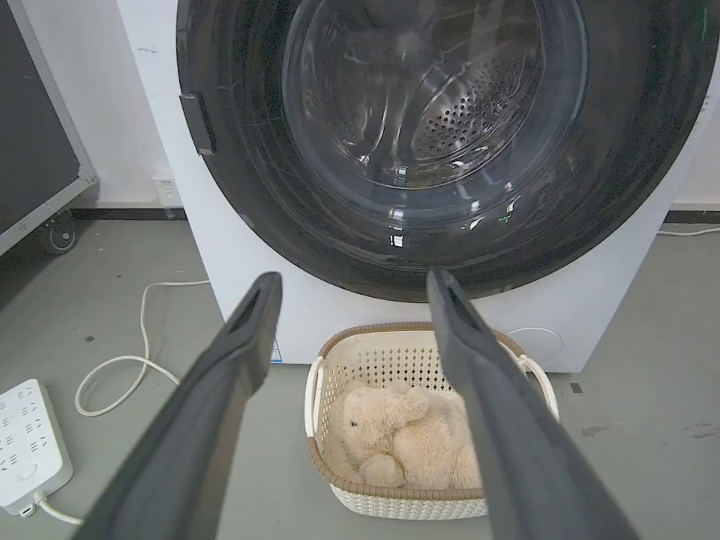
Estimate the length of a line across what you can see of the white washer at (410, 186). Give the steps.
Physical size ≈ 59.3 cm
Endpoints: (178, 186), (678, 186)
Size in pixels = 678 - 178 = 500 px
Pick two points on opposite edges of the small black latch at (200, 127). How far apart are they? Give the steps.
Physical size ≈ 6.0 cm
Endpoints: (189, 94), (209, 154)
Size in pixels = √((209 - 189)² + (154 - 94)²) = 63 px
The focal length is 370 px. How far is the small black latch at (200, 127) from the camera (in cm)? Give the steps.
Depth = focal length × physical size / size in pixels = 370 × 6.0 / 63 = 35.2 cm
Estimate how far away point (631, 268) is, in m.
0.482
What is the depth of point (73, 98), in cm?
94.1
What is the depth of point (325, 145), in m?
0.442
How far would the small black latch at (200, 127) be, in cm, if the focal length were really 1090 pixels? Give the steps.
Depth = focal length × physical size / size in pixels = 1090 × 6.0 / 63 = 103.8 cm
